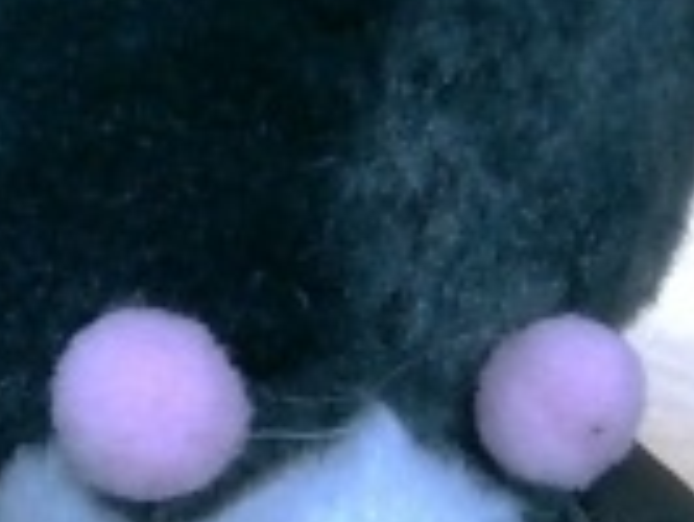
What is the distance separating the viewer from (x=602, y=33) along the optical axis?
0.08 metres

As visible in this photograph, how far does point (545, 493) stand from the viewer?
85 mm

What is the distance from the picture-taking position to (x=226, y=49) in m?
0.07

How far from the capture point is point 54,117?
2.80 inches

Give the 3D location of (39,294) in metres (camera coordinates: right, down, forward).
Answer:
(-0.020, 0.002, 0.074)

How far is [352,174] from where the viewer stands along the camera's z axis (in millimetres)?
74

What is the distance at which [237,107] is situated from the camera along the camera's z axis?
7.2cm

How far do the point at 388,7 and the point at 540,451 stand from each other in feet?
0.10

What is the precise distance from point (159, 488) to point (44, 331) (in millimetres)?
13

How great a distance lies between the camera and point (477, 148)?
7.6cm

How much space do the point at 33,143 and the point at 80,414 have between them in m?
0.02

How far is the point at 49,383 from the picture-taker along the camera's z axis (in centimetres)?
7.5

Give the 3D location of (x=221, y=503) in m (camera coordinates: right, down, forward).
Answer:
(-0.008, 0.016, 0.075)

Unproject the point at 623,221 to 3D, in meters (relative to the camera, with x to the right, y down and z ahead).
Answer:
(0.018, -0.002, 0.082)

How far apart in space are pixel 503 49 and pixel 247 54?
0.02 meters

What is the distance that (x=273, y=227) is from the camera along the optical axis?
0.07m
